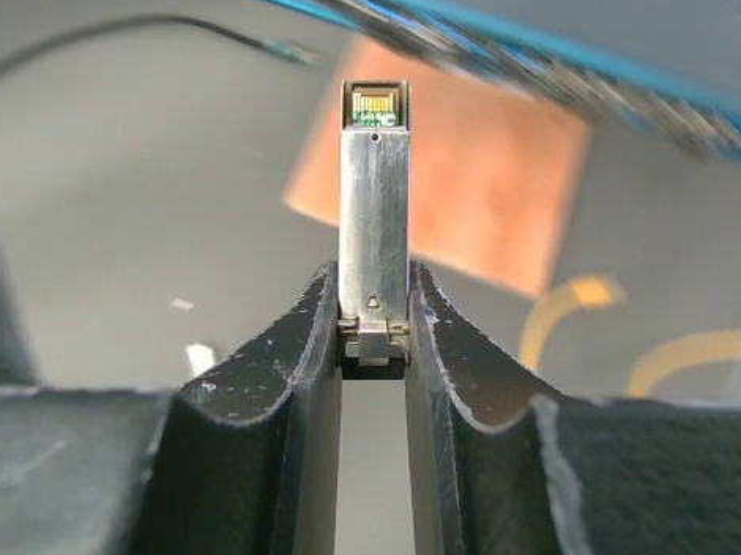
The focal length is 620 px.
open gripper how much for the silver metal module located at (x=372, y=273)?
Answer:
13 mm.
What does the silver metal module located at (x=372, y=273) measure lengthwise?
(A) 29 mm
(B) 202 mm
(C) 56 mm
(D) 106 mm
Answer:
C
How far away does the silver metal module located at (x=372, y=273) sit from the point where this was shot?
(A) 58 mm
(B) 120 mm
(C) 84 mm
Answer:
B
